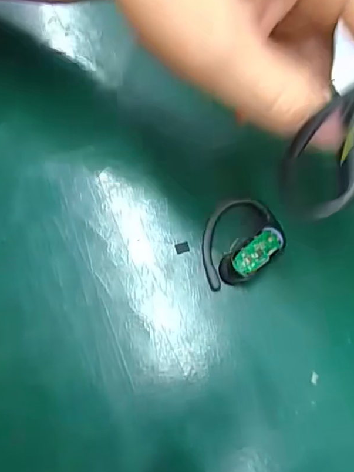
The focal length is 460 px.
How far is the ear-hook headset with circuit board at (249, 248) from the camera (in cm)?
23.2
